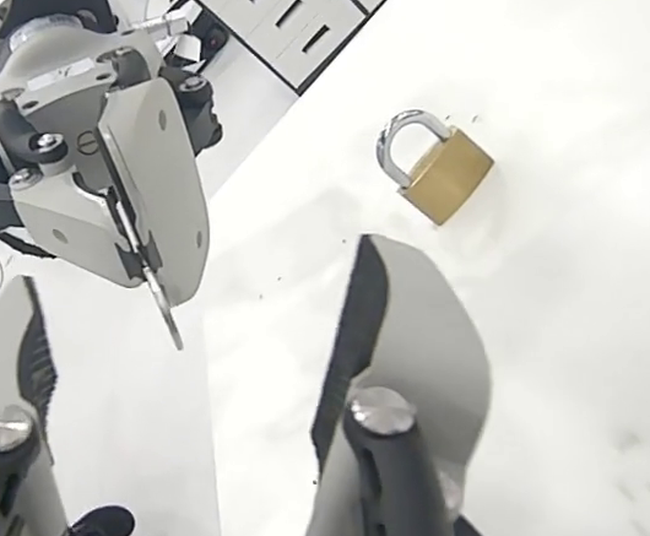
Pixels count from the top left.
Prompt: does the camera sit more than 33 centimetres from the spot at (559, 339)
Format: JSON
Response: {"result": false}

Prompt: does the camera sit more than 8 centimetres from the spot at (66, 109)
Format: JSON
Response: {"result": true}

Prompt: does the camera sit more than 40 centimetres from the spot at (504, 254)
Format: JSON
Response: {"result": false}

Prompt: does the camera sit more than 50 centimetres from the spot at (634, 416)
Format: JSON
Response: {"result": false}

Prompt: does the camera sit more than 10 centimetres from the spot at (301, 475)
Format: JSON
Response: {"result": true}

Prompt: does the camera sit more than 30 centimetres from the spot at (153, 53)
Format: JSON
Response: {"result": false}

